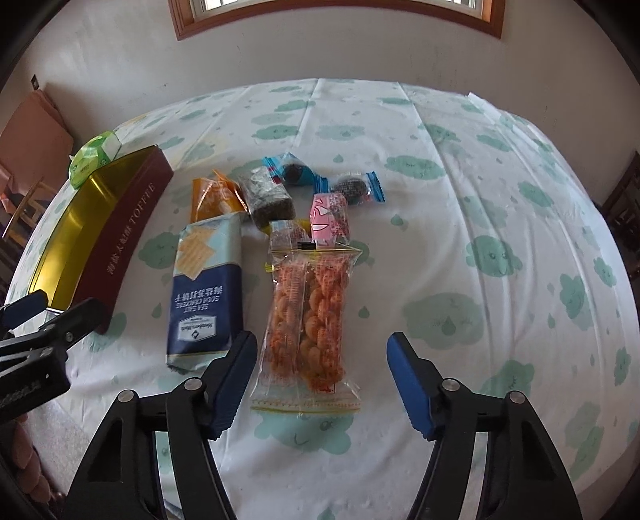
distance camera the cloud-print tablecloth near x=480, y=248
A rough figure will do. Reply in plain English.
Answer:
The cloud-print tablecloth near x=480, y=248 is at a depth of 188 mm.
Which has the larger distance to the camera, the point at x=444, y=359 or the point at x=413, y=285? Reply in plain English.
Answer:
In terms of distance to the camera, between the point at x=444, y=359 and the point at x=413, y=285 the larger belongs to the point at x=413, y=285.
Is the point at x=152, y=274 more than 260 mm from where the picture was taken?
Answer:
nope
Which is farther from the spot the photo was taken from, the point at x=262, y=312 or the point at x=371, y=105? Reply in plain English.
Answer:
In terms of distance to the camera, between the point at x=262, y=312 and the point at x=371, y=105 the larger belongs to the point at x=371, y=105.
